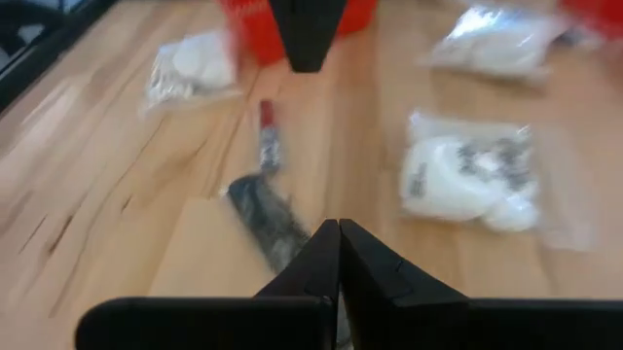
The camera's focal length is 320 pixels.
| hand lateral shift for the dark sachet at (265,216) | left by 1.6 in |
| the lumpy white packet at (465,182) left or right of hand | right |
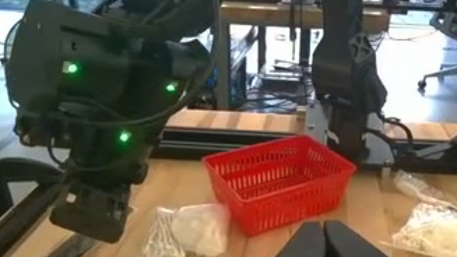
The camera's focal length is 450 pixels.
| hand lateral shift for the white packet at (186,231) | left by 4.6 in |
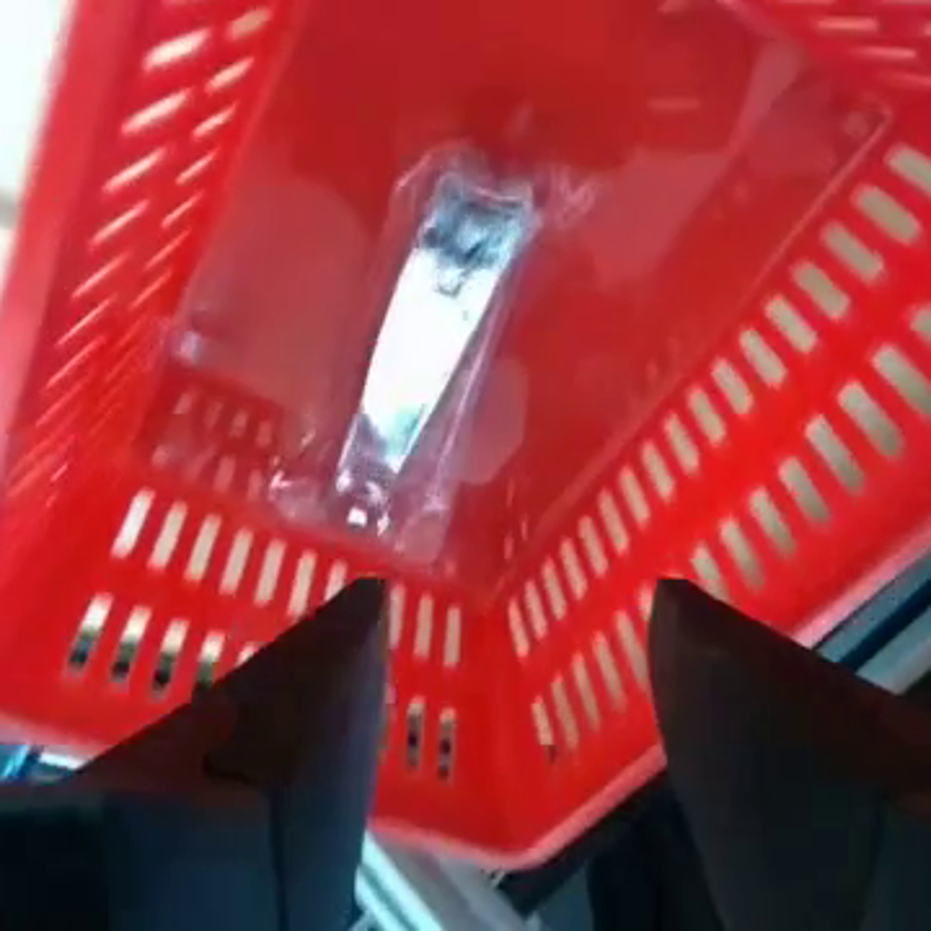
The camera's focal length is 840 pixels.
| hand lateral shift for the red basket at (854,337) | right by 2.0 in |
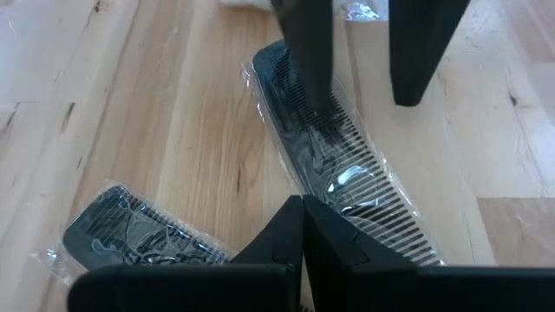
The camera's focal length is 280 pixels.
| hand lateral shift for the wrapped comb at (337,165) | right by 0.6 in |
